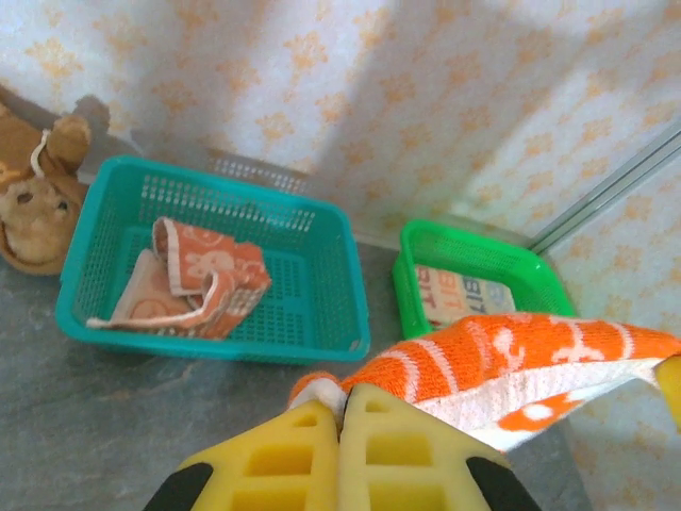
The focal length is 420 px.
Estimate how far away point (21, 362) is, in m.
0.453
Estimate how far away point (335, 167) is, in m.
0.705
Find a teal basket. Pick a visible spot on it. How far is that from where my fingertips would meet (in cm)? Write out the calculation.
Where the fingertips would meet: at (340, 411), depth ≈ 9.4 cm
Teal basket: at (311, 318), depth ≈ 64.2 cm
Forward = object depth - fingertip depth = 64.2 - 9.4 = 54.8 cm
Right of the fingertips ≈ -3.8 cm
Down from the fingertips ≈ 6.1 cm
Total distance = √(forward² + right² + down²) = √(54.8² + (-3.8)² + 6.1²) = 55.3 cm
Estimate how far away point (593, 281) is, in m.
0.812
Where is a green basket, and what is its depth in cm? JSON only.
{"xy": [433, 245], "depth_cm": 79.2}
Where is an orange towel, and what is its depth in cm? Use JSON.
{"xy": [502, 377], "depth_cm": 15.9}
